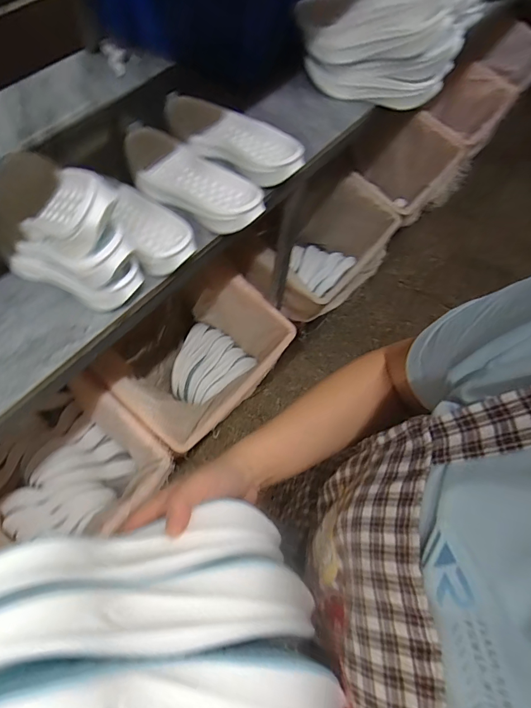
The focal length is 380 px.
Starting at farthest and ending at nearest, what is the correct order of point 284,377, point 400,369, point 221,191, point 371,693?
point 284,377 → point 221,191 → point 400,369 → point 371,693

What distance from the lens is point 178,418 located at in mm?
923

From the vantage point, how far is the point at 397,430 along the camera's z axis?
0.925 ft

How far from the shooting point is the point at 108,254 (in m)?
0.44

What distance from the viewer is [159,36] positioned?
2.847 feet

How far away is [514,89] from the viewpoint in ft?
6.07

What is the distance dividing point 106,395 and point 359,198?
40.40 inches

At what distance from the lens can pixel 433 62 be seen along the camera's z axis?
78.0cm

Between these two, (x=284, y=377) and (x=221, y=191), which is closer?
(x=221, y=191)

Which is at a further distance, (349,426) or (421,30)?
(421,30)

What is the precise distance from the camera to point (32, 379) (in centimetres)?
46.2

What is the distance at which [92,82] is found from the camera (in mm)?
804

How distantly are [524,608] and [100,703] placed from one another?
8.44 inches

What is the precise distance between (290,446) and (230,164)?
535 millimetres

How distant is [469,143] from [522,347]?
1.73 m

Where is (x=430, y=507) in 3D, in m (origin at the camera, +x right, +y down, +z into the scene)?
(0.087, 0.085, 0.226)

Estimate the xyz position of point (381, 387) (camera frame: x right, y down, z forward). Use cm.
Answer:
(10.8, 3.5, 39.9)

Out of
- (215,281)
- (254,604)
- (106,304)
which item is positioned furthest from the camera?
(215,281)

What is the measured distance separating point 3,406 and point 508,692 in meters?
0.52

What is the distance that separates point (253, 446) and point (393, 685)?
19.4 cm

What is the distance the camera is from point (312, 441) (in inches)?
15.23

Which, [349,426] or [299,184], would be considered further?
[299,184]

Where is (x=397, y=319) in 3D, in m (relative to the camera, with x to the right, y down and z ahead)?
(0.545, -0.145, 1.786)
